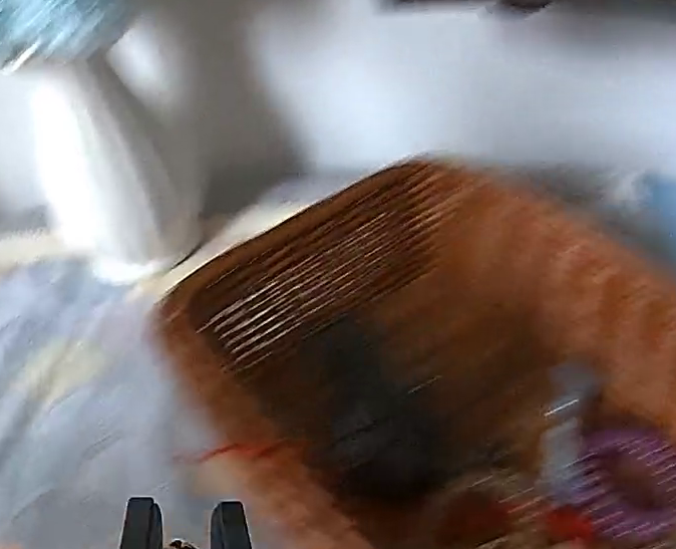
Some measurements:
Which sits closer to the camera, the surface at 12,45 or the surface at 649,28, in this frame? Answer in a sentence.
Between the surface at 12,45 and the surface at 649,28, the one more in the foreground is the surface at 12,45.
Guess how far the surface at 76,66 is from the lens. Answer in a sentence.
From where the picture was taken, the surface at 76,66 is about 29.6 centimeters away.
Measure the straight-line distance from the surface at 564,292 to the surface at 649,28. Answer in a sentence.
The Euclidean distance from the surface at 564,292 to the surface at 649,28 measures 22.0 centimeters.
